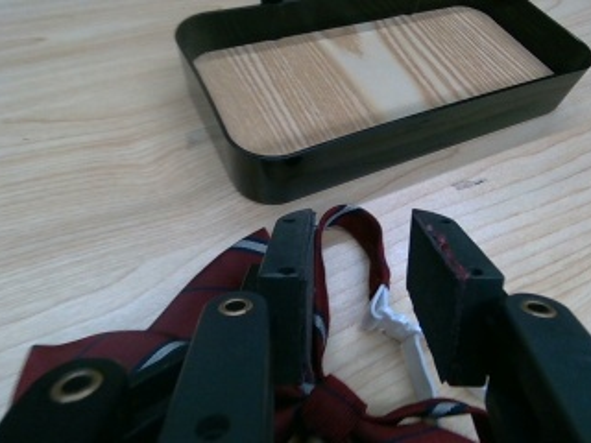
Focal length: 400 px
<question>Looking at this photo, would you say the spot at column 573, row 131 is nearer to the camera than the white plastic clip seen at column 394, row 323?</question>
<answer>no</answer>
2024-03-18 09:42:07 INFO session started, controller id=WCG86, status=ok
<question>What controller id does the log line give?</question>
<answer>WCG86</answer>
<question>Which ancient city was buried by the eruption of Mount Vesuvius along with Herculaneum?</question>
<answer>Pompeii</answer>
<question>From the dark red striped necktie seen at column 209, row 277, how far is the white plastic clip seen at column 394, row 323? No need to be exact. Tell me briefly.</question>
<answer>approx 0.06 meters</answer>
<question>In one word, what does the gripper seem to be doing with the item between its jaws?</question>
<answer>Grasping</answer>
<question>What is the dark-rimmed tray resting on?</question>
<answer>A light wooden surface</answer>
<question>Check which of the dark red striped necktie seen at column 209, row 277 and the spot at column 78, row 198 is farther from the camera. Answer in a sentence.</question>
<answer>The spot at column 78, row 198, it's more distant.</answer>
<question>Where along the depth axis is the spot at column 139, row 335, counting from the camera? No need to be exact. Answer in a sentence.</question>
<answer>The camera is 0.11 meters from the spot at column 139, row 335.</answer>
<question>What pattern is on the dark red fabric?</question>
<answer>Stripes</answer>
